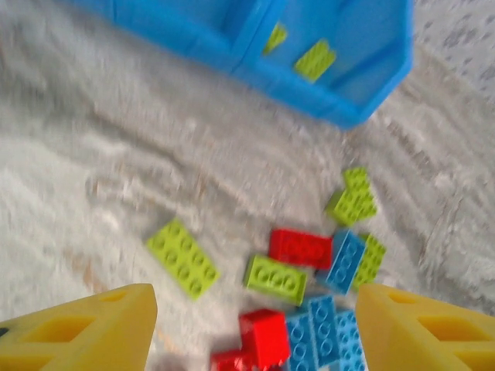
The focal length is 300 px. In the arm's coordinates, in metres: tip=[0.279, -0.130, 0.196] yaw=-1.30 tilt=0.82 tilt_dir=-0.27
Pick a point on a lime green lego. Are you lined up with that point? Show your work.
Lime green lego: pixel (172, 245)
Going straight down, the gripper lands at: (147, 273)
Gap right in the image ≈ 0.016 m
Gap up in the image ≈ 0.024 m
Image right, in the arm's axes = (cos(yaw), sin(yaw)) = (cos(-1.30), sin(-1.30)) = (0.267, -0.964)
Image up, in the arm's axes = (-sin(yaw), cos(yaw)) = (0.964, 0.267)
Move = gap right × image right + gap up × image up = 0.016 × (0.267, -0.964) + 0.024 × (0.964, 0.267) = (0.027, -0.009) m
Goal = tip + move = (0.279, -0.130) + (0.027, -0.009) = (0.306, -0.139) m
Distance to move = √(0.027² + (-0.009)²) = 0.028 m
Lined up (within 0.02 m)? 0.028 ≥ 0.02, so no
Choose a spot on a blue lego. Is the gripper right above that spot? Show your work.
Blue lego: pixel (349, 247)
Going straight down, the gripper lands at: (147, 273)
Gap right in the image ≈ 0.212 m
Gap up in the image ≈ 0.024 m
Image right, in the arm's axes = (cos(yaw), sin(yaw)) = (cos(-1.30), sin(-1.30)) = (0.267, -0.964)
Image up, in the arm's axes = (-sin(yaw), cos(yaw)) = (0.964, 0.267)
Move = gap right × image right + gap up × image up = 0.212 × (0.267, -0.964) + 0.024 × (0.964, 0.267) = (0.080, -0.198) m
Goal = tip + move = (0.279, -0.130) + (0.080, -0.198) = (0.359, -0.328) m
Distance to move = √(0.080² + (-0.198)²) = 0.214 m
Lined up (within 0.02 m)? 0.214 ≥ 0.02, so no
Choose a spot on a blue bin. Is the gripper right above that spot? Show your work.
Blue bin: pixel (360, 36)
Going straight down, the gripper lands at: (147, 273)
Gap right in the image ≈ 0.217 m
Gap up in the image ≈ 0.275 m
Image right, in the arm's axes = (cos(yaw), sin(yaw)) = (cos(-1.30), sin(-1.30)) = (0.267, -0.964)
Image up, in the arm's axes = (-sin(yaw), cos(yaw)) = (0.964, 0.267)
Move = gap right × image right + gap up × image up = 0.217 × (0.267, -0.964) + 0.275 × (0.964, 0.267) = (0.323, -0.136) m
Goal = tip + move = (0.279, -0.130) + (0.323, -0.136) = (0.602, -0.266) m
Distance to move = √(0.323² + (-0.136)²) = 0.350 m
Lined up (within 0.02 m)? 0.350 ≥ 0.02, so no
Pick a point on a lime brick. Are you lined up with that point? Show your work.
Lime brick: pixel (319, 58)
Going straight down, the gripper lands at: (147, 273)
Gap right in the image ≈ 0.184 m
Gap up in the image ≈ 0.257 m
Image right, in the arm's axes = (cos(yaw), sin(yaw)) = (cos(-1.30), sin(-1.30)) = (0.267, -0.964)
Image up, in the arm's axes = (-sin(yaw), cos(yaw)) = (0.964, 0.267)
Move = gap right × image right + gap up × image up = 0.184 × (0.267, -0.964) + 0.257 × (0.964, 0.267) = (0.297, -0.109) m
Goal = tip + move = (0.279, -0.130) + (0.297, -0.109) = (0.576, -0.239) m
Distance to move = √(0.297² + (-0.109)²) = 0.316 m
Lined up (within 0.02 m)? 0.316 ≥ 0.02, so no
